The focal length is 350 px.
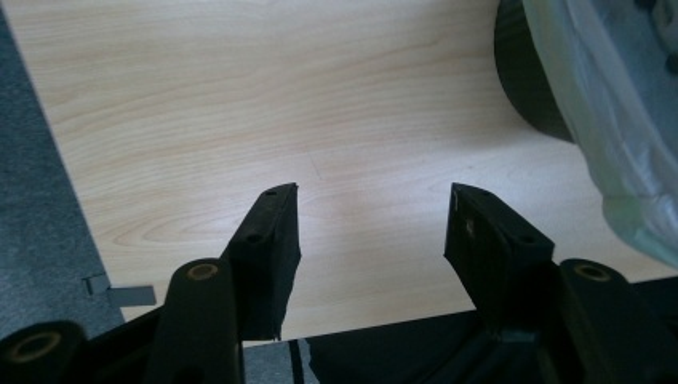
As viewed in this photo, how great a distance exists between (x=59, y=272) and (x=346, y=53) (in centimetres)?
109.2

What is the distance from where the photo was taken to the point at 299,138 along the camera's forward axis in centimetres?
30.9

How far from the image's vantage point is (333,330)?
0.365m

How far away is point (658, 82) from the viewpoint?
5.52 inches

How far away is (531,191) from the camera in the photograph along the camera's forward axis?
0.332 meters

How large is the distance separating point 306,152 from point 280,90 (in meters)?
0.058

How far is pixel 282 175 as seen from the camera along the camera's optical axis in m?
0.318

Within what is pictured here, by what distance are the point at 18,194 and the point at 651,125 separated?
4.037 feet

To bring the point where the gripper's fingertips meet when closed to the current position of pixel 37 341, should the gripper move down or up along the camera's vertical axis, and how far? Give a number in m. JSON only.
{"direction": "down", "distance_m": 0.017}

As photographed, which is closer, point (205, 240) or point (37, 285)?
point (205, 240)

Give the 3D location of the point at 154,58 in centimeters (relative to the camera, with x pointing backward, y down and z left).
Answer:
(-28.6, -11.2, 15.4)

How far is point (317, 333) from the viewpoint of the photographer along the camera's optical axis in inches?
14.34

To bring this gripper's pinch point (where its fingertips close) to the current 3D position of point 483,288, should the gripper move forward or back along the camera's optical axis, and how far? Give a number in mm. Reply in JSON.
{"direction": "back", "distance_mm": 29}

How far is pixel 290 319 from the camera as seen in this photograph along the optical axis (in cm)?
35.9

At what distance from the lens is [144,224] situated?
325 mm

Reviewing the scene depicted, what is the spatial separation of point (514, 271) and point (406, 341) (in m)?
0.378

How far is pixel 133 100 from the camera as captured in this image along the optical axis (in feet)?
0.966

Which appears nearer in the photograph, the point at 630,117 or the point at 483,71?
the point at 630,117

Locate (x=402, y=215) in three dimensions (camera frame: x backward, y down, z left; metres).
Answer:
(-0.334, 0.022, -0.061)

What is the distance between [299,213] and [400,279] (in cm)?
12.3

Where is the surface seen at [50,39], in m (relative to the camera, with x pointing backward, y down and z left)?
(-0.279, -0.125, 0.234)

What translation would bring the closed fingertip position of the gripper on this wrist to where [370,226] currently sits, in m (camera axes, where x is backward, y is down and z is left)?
(-0.223, 0.026, -0.020)

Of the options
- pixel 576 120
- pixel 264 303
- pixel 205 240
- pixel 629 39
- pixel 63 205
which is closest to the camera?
pixel 264 303

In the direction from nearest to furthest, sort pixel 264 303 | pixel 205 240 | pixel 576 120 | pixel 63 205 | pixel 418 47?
pixel 264 303 < pixel 576 120 < pixel 418 47 < pixel 205 240 < pixel 63 205

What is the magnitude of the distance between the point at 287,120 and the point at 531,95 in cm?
19.8

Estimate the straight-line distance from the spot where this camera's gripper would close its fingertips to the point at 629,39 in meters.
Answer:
0.136

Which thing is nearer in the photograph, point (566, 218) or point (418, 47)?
point (418, 47)
